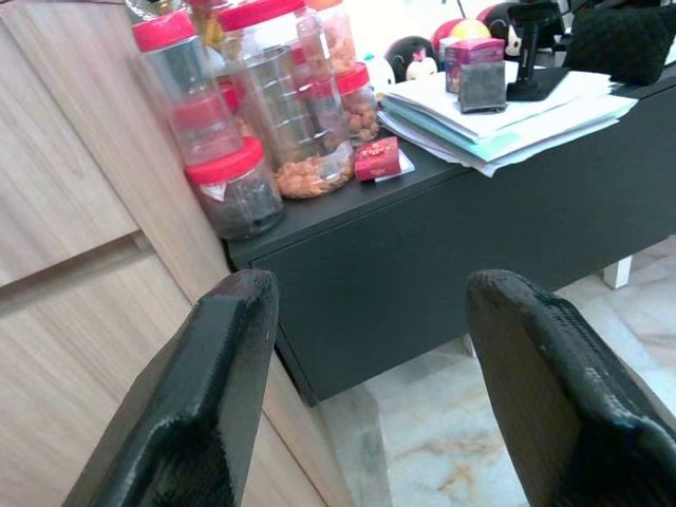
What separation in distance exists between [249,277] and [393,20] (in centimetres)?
89.3

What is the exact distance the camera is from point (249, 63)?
52.3cm

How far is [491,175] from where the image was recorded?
58.6 centimetres

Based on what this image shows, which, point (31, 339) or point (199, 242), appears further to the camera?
point (199, 242)

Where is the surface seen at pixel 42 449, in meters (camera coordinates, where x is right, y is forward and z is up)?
(-0.262, 0.376, -0.175)

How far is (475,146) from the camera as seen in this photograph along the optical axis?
0.527 meters

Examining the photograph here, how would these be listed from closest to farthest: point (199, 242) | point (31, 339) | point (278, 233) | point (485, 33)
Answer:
point (31, 339) < point (199, 242) < point (278, 233) < point (485, 33)

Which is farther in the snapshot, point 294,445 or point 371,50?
point 371,50

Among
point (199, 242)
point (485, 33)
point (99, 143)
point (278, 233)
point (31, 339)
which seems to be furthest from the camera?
point (485, 33)

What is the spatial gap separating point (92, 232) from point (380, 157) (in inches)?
15.21

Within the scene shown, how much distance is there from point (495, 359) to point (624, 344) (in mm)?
976

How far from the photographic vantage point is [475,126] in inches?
21.06

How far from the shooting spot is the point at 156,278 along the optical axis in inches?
12.93

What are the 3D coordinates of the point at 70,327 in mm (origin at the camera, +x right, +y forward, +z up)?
(-207, 326, -59)

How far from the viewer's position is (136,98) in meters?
0.425

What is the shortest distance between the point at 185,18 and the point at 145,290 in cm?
30.6

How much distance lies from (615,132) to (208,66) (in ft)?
1.848

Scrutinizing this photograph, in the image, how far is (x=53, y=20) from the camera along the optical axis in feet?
0.877

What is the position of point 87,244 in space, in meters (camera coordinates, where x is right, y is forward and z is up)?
(-0.178, 0.300, 0.004)

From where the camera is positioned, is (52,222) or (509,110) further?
(509,110)

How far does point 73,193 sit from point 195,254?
128 mm

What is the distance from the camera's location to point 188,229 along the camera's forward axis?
0.406 metres

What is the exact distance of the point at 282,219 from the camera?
0.569m
